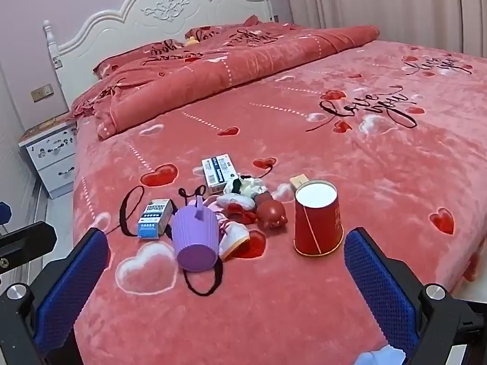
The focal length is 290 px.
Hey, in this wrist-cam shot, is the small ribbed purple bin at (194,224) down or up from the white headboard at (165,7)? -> Down.
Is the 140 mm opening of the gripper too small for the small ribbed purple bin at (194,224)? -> No.
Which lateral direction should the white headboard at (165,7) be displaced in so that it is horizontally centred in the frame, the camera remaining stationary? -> Right.
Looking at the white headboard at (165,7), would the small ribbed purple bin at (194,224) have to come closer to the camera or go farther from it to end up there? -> Farther.
